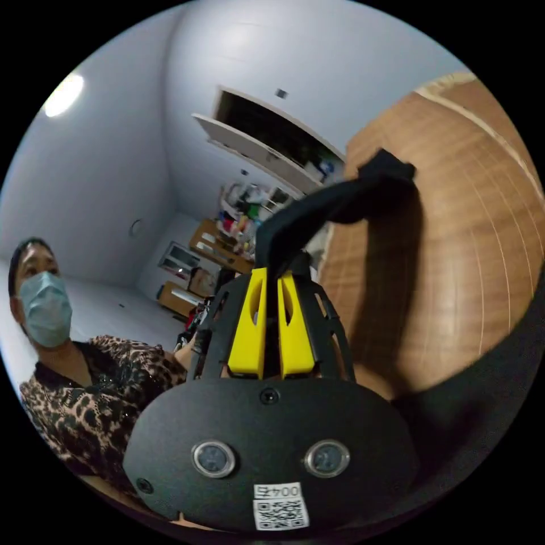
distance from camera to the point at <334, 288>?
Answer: ~0.52 meters
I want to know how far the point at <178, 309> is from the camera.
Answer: ~3.77 meters
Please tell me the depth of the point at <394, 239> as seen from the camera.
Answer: ~0.37 meters
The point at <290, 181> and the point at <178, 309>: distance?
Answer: ~3.96 meters
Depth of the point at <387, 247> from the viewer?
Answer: ~0.38 meters
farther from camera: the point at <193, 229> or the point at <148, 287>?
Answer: The point at <193, 229>
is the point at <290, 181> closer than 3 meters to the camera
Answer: Yes
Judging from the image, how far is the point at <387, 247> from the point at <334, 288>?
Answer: ~0.22 meters
